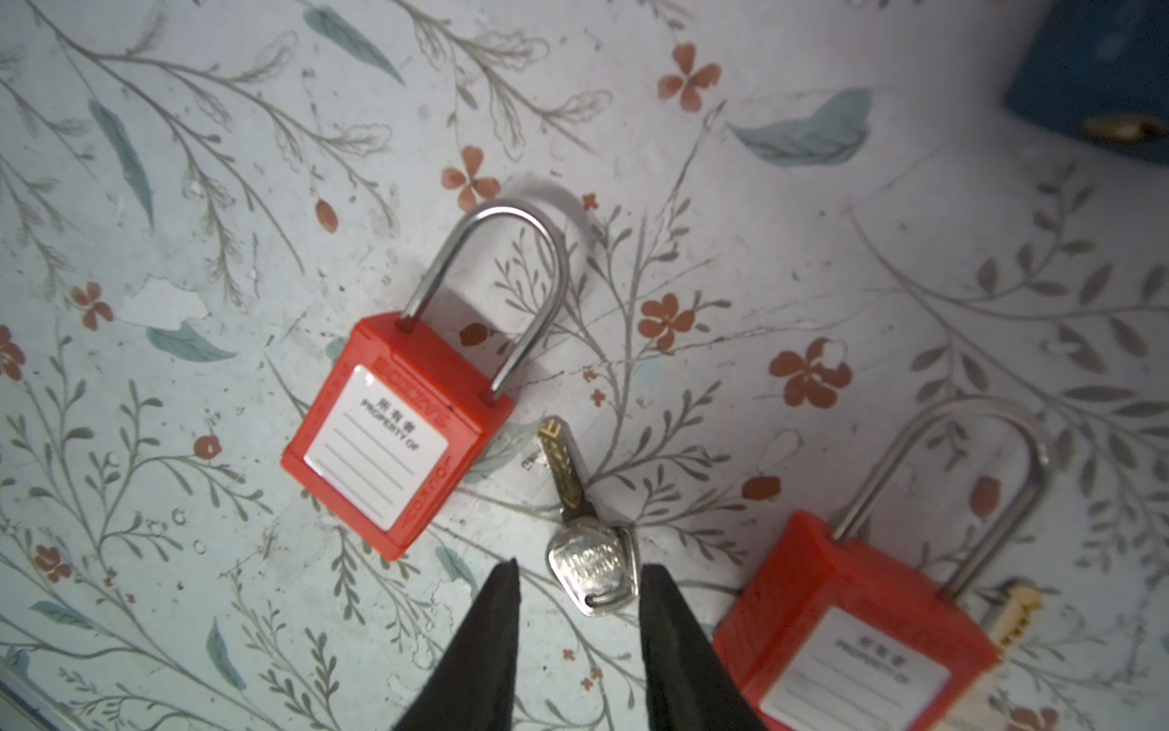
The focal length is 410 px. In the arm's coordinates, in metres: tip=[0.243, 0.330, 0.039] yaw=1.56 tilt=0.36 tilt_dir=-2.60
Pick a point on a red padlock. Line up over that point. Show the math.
Red padlock: at (846, 648)
Spot straight below the gripper: (590, 534)
Gap right in the image ≈ 0.058 m
Gap up in the image ≈ -0.008 m
Image right, in the arm's axes = (cos(yaw), sin(yaw)) = (cos(1.56), sin(1.56)) = (0.011, 1.000)
Image up, in the arm's axes = (-sin(yaw), cos(yaw)) = (-1.000, 0.011)
Move = gap right × image right + gap up × image up = 0.058 × (0.011, 1.000) + (-0.008) × (-1.000, 0.011) = (0.009, 0.058) m
Goal = tip + move = (0.243, 0.330) + (0.009, 0.058) = (0.252, 0.388) m
Distance to move = √(0.009² + 0.058²) = 0.059 m
Already lined up (within 0.02 m)? 0.059 ≥ 0.02, so no
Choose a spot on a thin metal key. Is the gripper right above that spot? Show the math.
Thin metal key: at (594, 561)
Spot straight below the gripper: (590, 534)
Gap right in the image ≈ 0.001 m
Gap up in the image ≈ -0.008 m
Image right, in the arm's axes = (cos(yaw), sin(yaw)) = (cos(1.56), sin(1.56)) = (0.011, 1.000)
Image up, in the arm's axes = (-sin(yaw), cos(yaw)) = (-1.000, 0.011)
Move = gap right × image right + gap up × image up = 0.001 × (0.011, 1.000) + (-0.008) × (-1.000, 0.011) = (0.008, 0.001) m
Goal = tip + move = (0.243, 0.330) + (0.008, 0.001) = (0.251, 0.331) m
Distance to move = √(0.008² + 0.001²) = 0.008 m
Lined up (within 0.02 m)? 0.008 < 0.02, so yes
